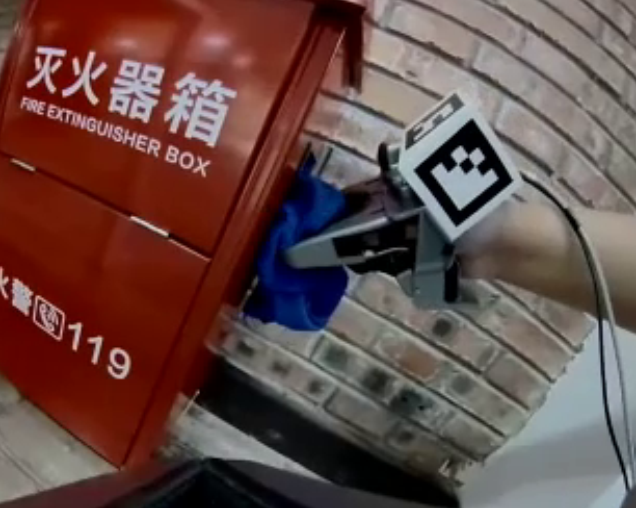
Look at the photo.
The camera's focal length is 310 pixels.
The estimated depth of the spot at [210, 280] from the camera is 236 millimetres.
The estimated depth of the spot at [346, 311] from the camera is 469 millimetres.
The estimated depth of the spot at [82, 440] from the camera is 269 millimetres.
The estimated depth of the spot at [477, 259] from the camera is 255 millimetres.
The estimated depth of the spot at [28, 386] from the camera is 258 millimetres.
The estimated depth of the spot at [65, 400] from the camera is 258 millimetres.
